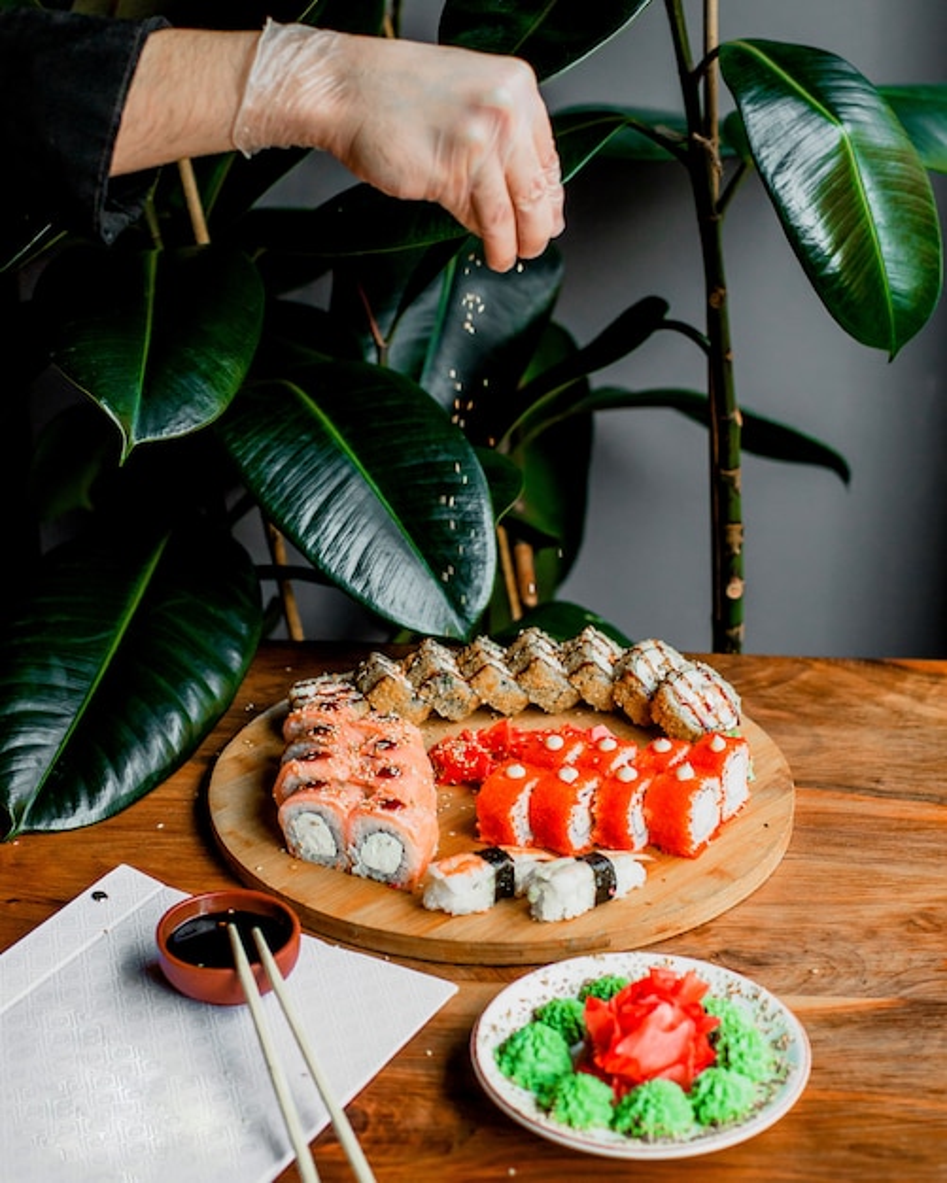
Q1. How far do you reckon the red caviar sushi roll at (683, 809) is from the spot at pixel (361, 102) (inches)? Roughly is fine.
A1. 16 in

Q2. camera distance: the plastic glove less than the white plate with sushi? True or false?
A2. false

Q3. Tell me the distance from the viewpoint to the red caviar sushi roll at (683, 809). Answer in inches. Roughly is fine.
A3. 45 in

